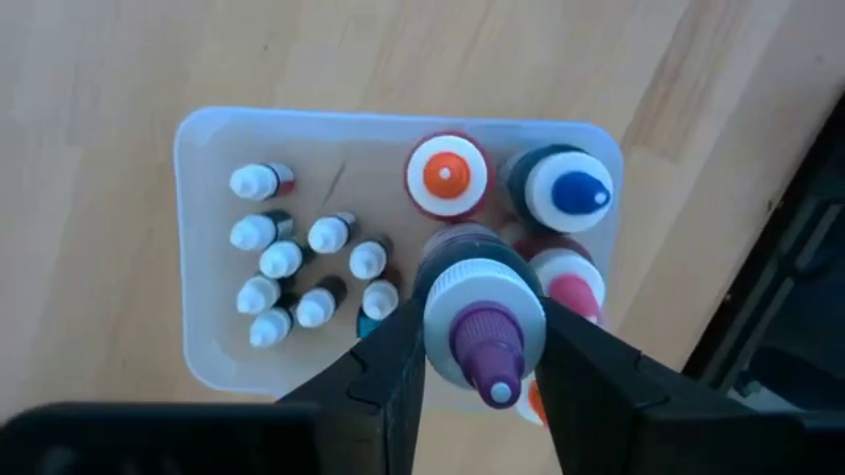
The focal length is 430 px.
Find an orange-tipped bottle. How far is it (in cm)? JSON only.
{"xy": [448, 174], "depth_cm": 13.4}
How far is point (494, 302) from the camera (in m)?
0.091
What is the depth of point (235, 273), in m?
0.214
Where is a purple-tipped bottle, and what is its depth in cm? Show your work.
Position in the image: (482, 323)
Opposite edges: (485, 306), (490, 406)
Span in the image = sqrt((490 - 485)^2 + (406 - 306)^2) = 100 px
Physical span ≈ 2.0 cm
Depth = focal length * physical span / span in the image = 430 * 2.0 / 100 = 8.6 cm
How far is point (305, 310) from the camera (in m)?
0.210
